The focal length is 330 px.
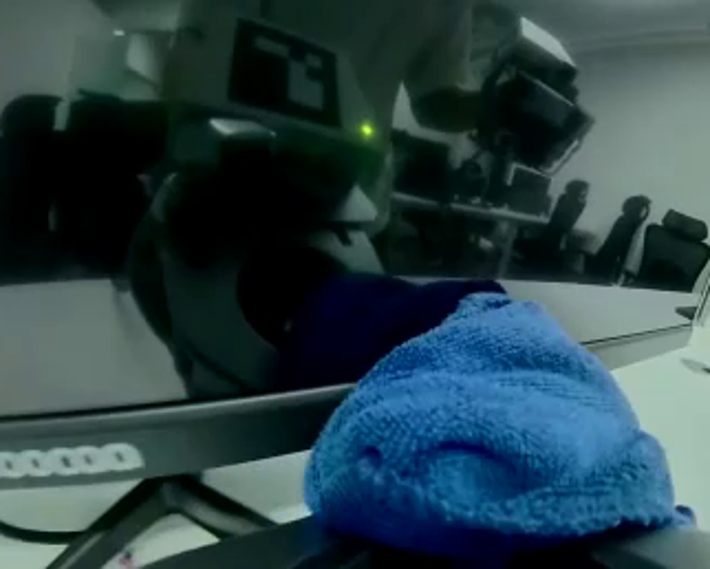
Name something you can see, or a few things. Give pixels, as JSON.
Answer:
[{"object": "blue cloth", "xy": [483, 428]}]

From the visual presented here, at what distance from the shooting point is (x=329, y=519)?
0.071 meters

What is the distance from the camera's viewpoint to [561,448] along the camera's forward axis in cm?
5.8

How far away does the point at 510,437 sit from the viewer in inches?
2.43

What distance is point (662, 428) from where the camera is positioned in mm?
212

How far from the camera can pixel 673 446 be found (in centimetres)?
18.6

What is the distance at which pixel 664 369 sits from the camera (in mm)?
330

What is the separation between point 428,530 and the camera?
59 millimetres

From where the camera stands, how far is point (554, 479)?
5.5 cm
